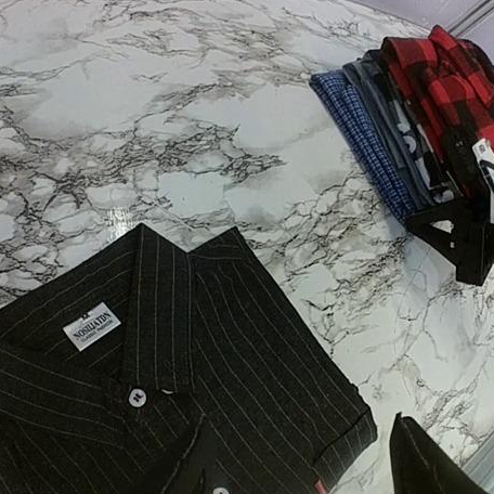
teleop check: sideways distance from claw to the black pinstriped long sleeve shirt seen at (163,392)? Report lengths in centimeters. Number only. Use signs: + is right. -8.6
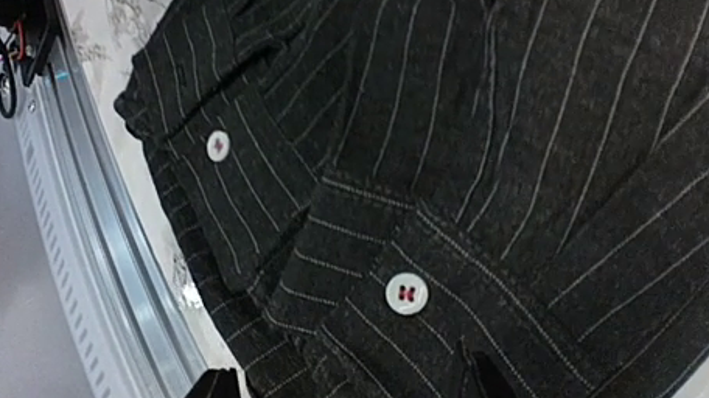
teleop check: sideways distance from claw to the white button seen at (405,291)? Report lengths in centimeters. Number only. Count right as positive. 2.0
